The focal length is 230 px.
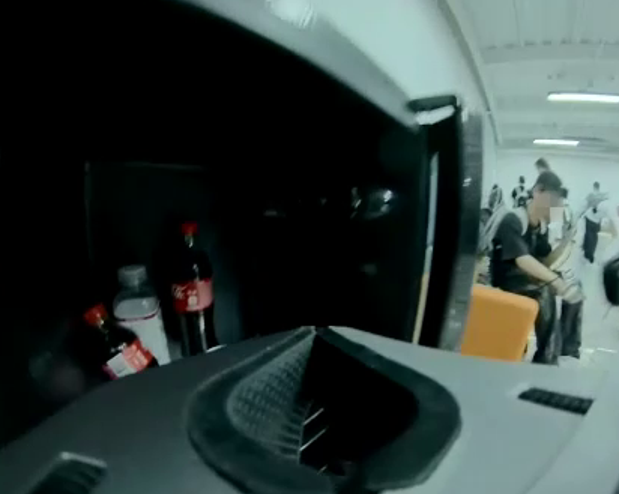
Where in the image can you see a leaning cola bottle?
(114, 349)

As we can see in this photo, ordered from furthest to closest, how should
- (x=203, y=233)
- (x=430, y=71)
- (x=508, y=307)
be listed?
(x=430, y=71) > (x=508, y=307) > (x=203, y=233)

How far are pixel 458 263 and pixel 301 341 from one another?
203 millimetres

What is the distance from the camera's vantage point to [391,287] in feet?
0.86

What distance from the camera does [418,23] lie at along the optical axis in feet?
3.09

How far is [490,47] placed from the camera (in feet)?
5.45

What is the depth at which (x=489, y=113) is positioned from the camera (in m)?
2.96

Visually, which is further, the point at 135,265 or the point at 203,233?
the point at 203,233

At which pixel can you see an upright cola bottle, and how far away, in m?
[191,290], 0.304 m

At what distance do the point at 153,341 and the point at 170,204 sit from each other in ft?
0.65

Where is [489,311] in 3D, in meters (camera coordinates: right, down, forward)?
(0.702, 0.272, 0.746)

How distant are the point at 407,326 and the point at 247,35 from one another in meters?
0.30

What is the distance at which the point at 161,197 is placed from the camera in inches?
11.76

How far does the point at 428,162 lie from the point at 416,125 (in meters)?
0.04

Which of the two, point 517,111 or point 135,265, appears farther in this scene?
point 517,111

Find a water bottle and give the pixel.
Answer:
(143, 307)

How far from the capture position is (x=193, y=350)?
0.33 meters

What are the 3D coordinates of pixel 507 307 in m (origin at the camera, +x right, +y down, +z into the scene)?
(0.756, 0.252, 0.702)

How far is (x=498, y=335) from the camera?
0.73 m

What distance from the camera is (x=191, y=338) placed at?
325 millimetres
